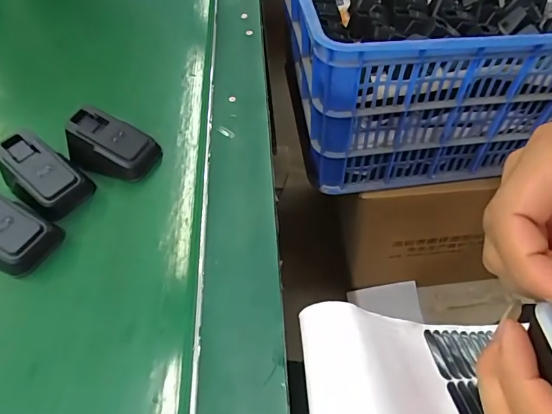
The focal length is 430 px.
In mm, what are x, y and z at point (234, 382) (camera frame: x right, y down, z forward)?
(-23, 101, 261)

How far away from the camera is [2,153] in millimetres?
334

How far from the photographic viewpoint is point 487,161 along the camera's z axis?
28.33 inches

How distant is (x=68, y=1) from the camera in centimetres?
84.7

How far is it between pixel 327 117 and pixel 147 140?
12.03 inches

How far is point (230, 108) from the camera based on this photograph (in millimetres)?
396

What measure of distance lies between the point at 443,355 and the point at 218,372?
6.57 inches

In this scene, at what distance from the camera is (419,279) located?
3.341 ft

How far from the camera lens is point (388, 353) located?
289 millimetres

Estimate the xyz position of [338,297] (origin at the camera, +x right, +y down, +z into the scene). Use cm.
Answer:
(14.9, 20.7, 100.7)

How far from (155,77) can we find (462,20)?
654mm

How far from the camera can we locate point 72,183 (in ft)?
1.118

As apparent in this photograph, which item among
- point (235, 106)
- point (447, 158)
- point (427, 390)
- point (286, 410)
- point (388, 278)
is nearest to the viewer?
point (286, 410)

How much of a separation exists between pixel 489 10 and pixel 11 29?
2.984 feet

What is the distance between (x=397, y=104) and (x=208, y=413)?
0.475m

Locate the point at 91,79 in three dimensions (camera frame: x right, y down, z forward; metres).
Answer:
(-0.407, -0.287, 0.972)

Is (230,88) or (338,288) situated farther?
(338,288)

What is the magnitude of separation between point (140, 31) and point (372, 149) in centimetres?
54.6

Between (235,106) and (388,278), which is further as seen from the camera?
(388,278)

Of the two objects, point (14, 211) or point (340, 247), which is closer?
point (14, 211)

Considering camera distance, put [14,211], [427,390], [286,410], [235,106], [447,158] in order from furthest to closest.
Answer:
1. [447,158]
2. [235,106]
3. [14,211]
4. [427,390]
5. [286,410]

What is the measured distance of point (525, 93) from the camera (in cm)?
58.9

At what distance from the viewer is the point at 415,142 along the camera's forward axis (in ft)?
2.166
